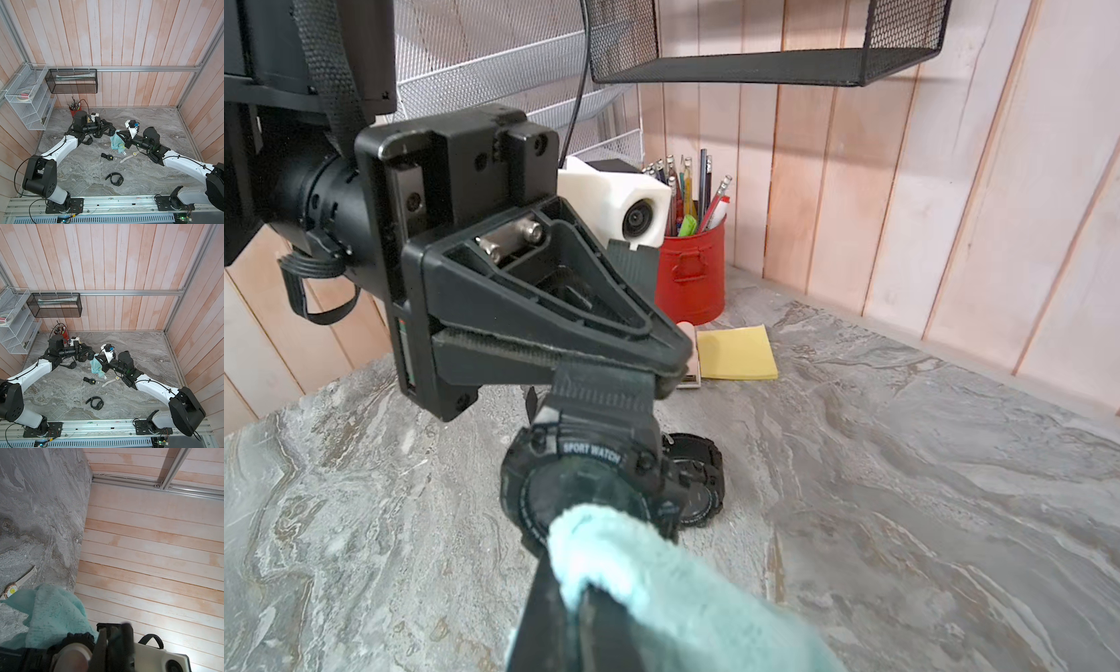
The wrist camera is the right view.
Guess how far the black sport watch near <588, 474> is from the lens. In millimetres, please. 121mm
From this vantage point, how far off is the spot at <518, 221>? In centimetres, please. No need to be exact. 15cm
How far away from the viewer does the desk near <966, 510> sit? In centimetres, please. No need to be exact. 39cm
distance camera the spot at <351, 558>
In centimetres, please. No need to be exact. 35cm
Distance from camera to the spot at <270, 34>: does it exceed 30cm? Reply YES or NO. NO
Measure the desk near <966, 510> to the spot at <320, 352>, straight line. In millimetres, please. 739mm
